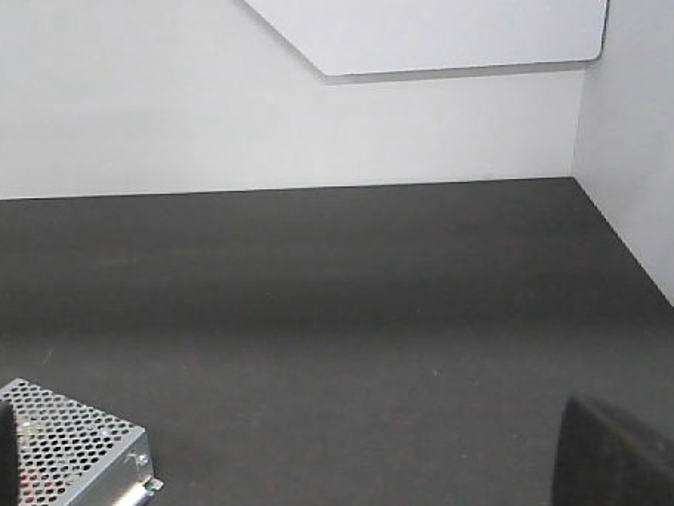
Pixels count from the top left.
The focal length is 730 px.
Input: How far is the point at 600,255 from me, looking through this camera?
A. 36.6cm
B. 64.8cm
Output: B
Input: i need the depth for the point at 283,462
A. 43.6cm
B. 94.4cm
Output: A
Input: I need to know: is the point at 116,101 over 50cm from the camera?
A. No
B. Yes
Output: B
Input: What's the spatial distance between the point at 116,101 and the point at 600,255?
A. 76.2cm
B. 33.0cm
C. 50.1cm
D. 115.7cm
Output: C
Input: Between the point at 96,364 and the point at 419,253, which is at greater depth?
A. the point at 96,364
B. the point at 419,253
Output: B
